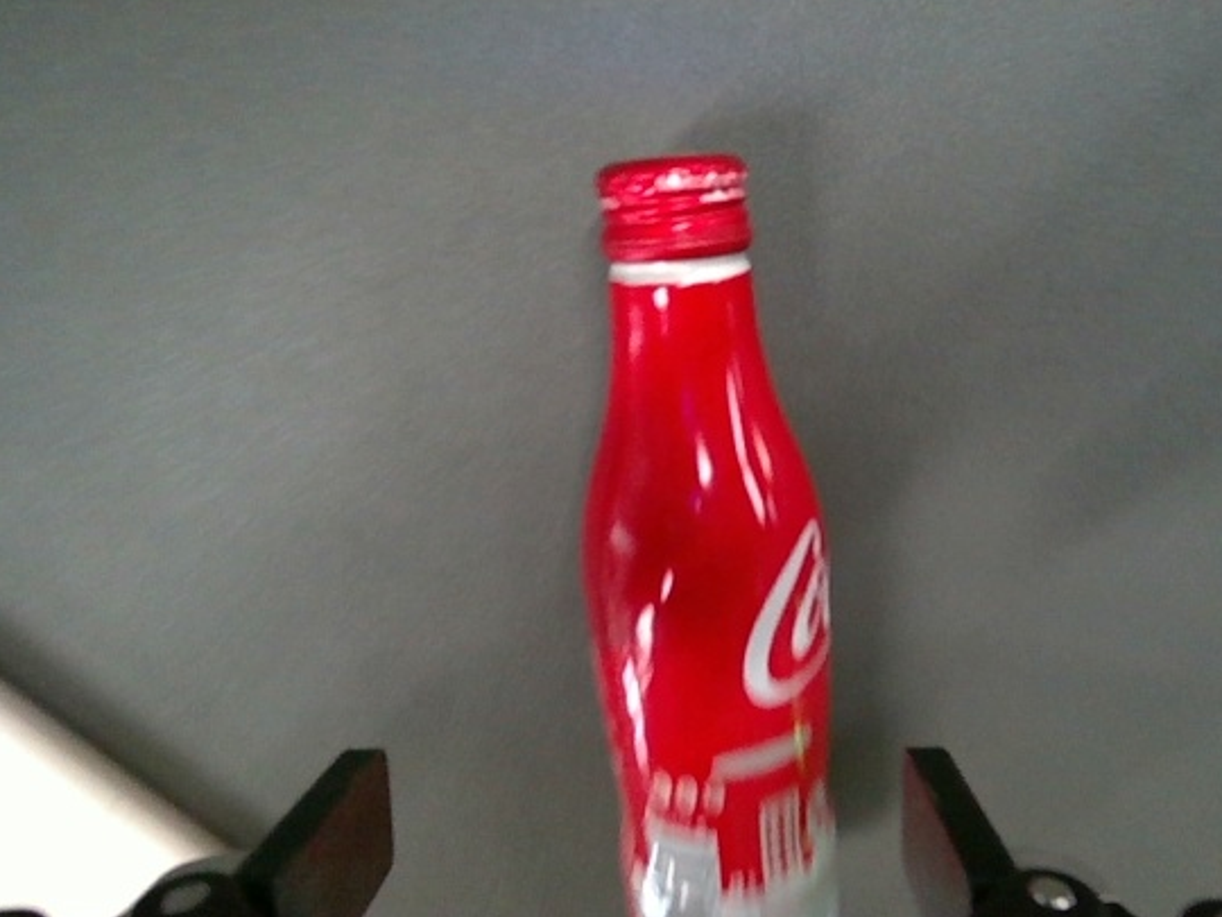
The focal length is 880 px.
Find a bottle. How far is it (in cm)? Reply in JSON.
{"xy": [704, 519], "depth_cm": 15.0}
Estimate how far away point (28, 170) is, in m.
0.175
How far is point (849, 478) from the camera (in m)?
0.198
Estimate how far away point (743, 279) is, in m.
0.153
